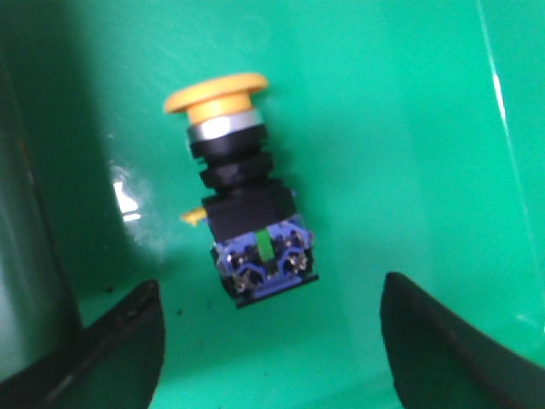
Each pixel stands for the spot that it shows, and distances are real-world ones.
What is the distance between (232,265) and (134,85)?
8.4cm

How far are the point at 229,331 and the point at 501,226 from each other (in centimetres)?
14.3

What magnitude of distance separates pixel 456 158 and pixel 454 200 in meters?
0.02

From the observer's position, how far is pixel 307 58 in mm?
191

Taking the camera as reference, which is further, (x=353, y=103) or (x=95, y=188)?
(x=353, y=103)

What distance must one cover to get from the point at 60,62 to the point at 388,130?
0.14 meters

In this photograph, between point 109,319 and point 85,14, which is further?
point 85,14

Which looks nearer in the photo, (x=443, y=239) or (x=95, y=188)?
(x=95, y=188)

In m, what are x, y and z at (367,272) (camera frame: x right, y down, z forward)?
(0.046, 0.036, 0.197)

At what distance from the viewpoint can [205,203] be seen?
6.43 inches

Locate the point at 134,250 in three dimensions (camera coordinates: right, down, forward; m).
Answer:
(-0.056, 0.023, 0.174)

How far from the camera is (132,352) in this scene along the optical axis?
0.09m

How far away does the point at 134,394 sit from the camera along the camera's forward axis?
87 mm

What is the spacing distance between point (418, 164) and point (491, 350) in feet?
0.44

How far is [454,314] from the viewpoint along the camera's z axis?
8.8 centimetres

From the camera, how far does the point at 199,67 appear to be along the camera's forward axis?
18.2 centimetres

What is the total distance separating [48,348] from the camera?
0.343ft

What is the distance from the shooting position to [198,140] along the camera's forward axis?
157 millimetres

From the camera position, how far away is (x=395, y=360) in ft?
0.33

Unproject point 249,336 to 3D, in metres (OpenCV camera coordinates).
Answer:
(-0.009, 0.062, 0.185)

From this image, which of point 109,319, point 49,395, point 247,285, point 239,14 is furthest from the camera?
point 239,14

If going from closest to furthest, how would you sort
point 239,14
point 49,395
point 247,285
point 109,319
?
point 49,395 < point 109,319 < point 247,285 < point 239,14

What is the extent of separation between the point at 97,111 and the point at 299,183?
0.294 ft
